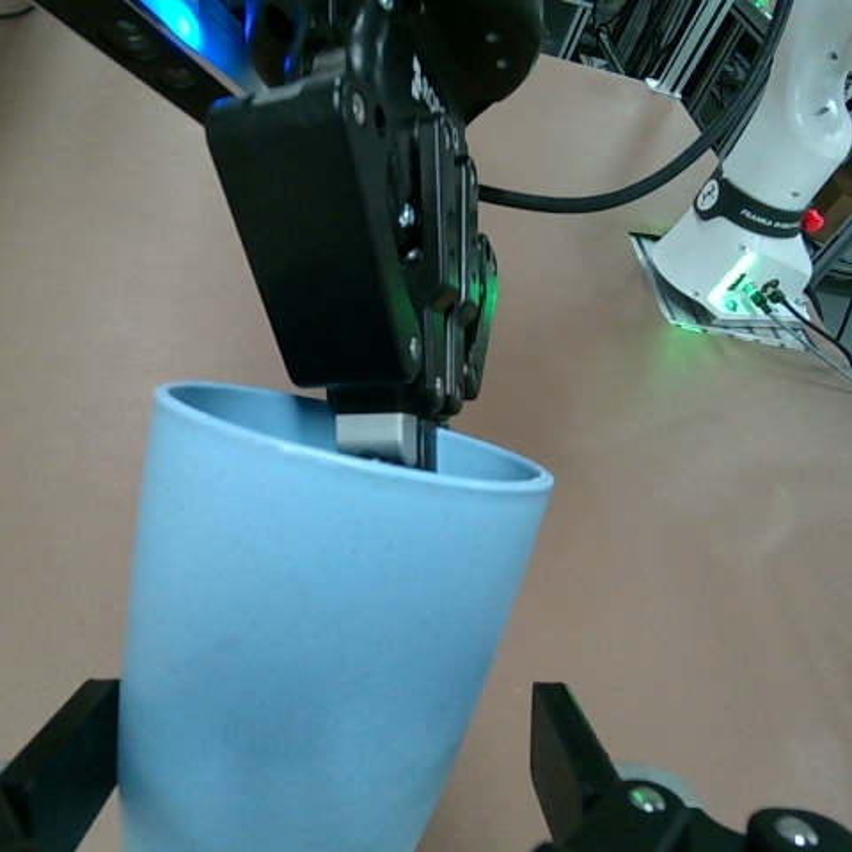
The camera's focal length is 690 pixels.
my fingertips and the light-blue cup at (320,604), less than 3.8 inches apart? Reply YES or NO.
YES.
